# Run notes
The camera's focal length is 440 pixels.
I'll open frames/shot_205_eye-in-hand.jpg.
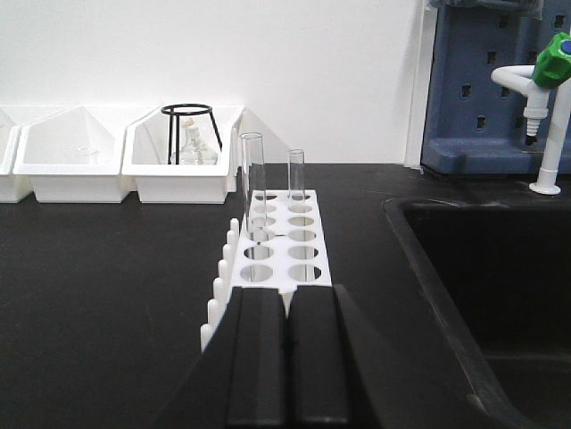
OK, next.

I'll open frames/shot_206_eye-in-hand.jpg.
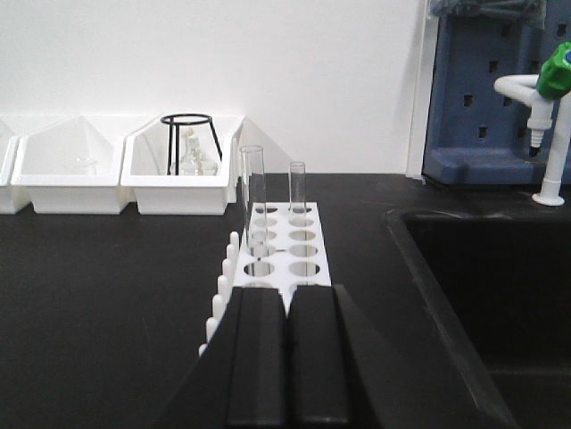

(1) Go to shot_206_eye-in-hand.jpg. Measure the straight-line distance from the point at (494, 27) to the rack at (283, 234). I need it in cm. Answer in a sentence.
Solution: The distance from the point at (494, 27) to the rack at (283, 234) is 58.5 cm.
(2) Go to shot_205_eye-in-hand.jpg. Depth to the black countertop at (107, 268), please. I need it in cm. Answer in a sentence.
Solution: The black countertop at (107, 268) has a depth from the camera of 49.9 cm.
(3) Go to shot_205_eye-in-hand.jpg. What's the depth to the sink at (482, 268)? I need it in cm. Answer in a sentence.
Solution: The distance between the lens and the sink at (482, 268) is 69.1 cm.
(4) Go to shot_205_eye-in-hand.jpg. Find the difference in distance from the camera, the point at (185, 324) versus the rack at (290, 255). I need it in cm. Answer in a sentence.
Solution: Relative to the rack at (290, 255), the point at (185, 324) is further back by 6.7 cm.
